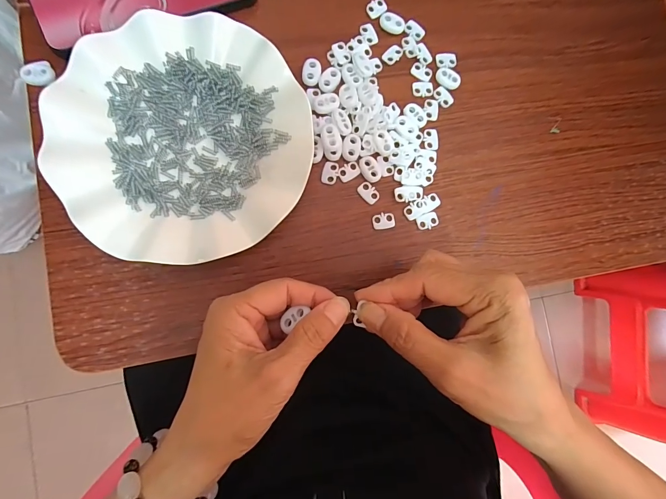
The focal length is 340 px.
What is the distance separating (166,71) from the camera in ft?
0.859

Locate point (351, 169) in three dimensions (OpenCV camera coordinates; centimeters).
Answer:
(1.6, -6.7, 28.3)

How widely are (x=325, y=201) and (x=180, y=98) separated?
0.139 metres

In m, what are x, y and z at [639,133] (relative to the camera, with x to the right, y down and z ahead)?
(0.289, -0.109, 0.320)

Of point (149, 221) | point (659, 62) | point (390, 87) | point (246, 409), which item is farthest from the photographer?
point (659, 62)

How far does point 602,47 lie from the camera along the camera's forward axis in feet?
1.075

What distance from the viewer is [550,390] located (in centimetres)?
18.3

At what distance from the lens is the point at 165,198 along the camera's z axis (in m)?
0.259

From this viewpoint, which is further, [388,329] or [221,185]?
[221,185]

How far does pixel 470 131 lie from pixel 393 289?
7.40 inches

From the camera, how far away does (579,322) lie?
0.854 metres

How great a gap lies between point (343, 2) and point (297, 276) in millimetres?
244

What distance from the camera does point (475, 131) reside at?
304 mm

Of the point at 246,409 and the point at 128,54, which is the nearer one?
the point at 246,409

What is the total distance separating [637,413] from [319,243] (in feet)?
2.878

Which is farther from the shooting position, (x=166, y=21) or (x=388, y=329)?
(x=166, y=21)

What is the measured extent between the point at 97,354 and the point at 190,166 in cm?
15.6

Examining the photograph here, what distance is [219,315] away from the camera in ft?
0.639

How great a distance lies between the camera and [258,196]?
261 millimetres

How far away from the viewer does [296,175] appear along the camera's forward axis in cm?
25.8

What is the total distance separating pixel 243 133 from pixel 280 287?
0.135 metres

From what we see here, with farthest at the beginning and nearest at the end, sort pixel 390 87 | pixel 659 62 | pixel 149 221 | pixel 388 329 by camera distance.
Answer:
pixel 659 62
pixel 390 87
pixel 149 221
pixel 388 329

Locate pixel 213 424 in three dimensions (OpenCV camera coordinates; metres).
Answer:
(-0.060, 0.088, 0.171)
